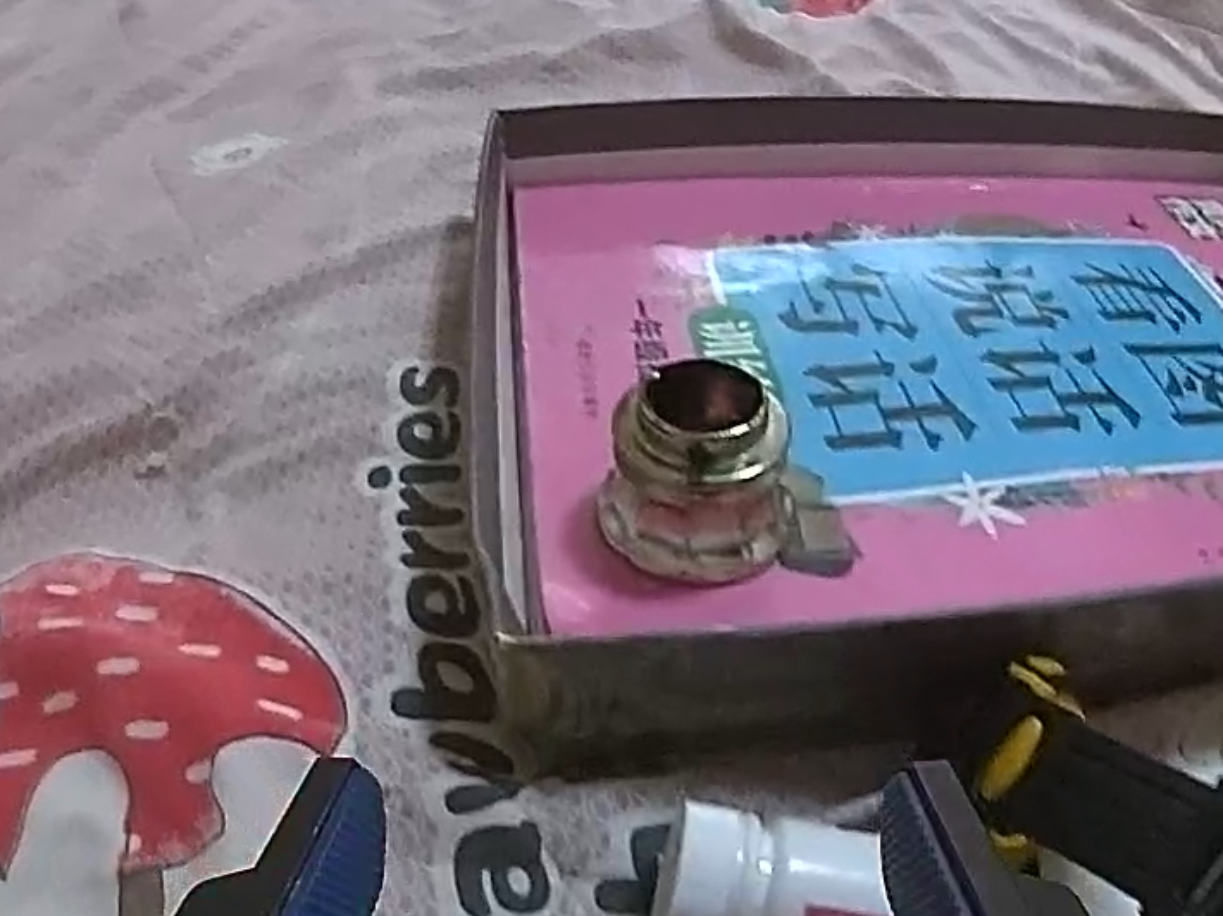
With sorted(objs, key=lambda o: o.x), would the pink book located at 937,360 appear before or after a detection at the image's centre column?
Answer:
After.
Would the pink book located at 937,360 have to move leftward in the picture to reach its centre?
Answer:
Yes.
If the camera were focused on the white pill bottle located at 765,885, would switching to the pink book located at 937,360 mean focusing farther away?
Answer:
Yes.
